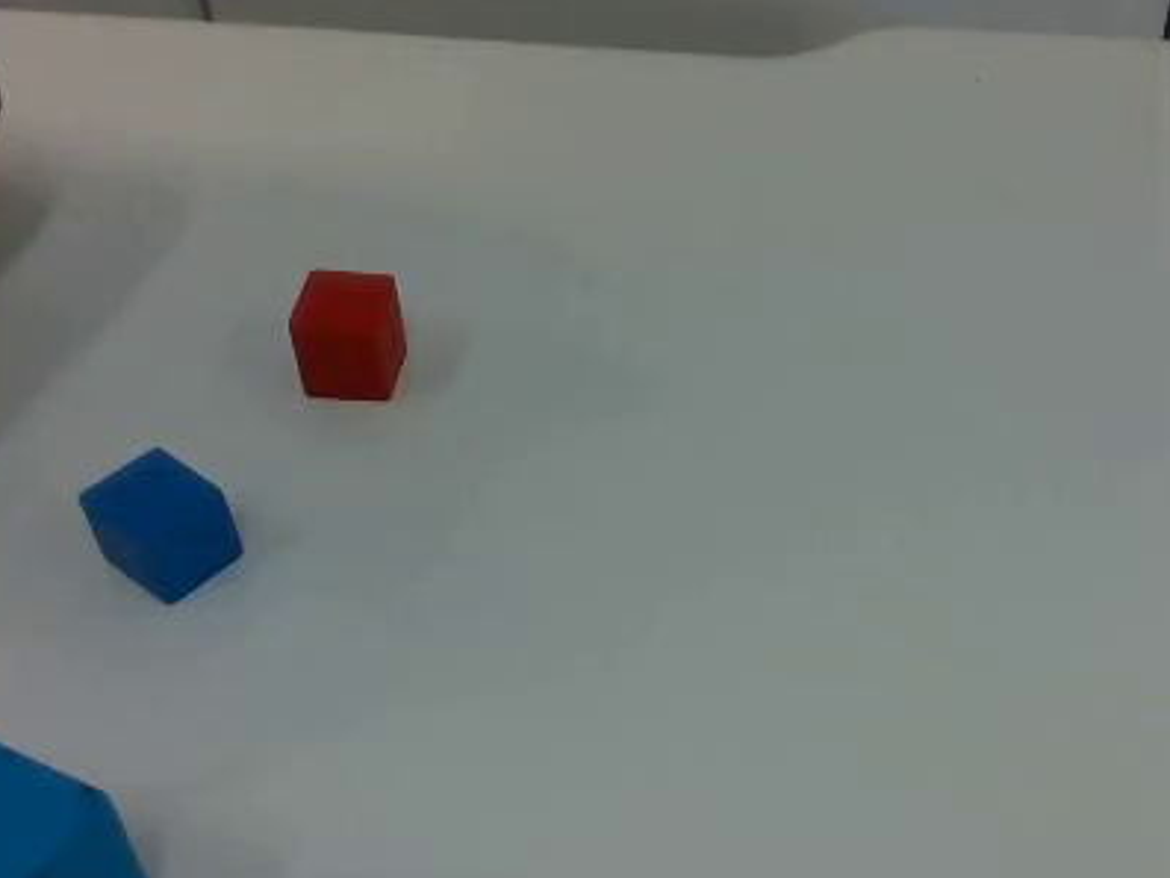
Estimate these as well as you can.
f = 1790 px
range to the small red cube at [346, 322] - 57.3 cm
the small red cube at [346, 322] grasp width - 3.6 cm
